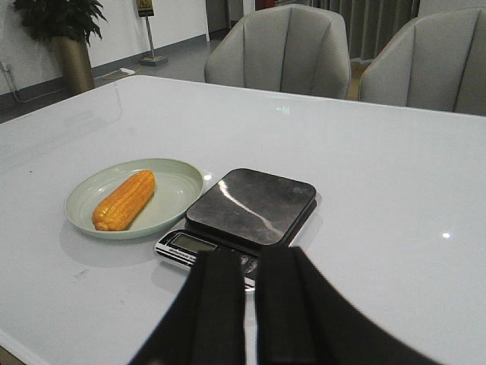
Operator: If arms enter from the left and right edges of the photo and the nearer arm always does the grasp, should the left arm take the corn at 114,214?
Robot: Yes
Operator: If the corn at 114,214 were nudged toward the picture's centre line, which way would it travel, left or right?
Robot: Right
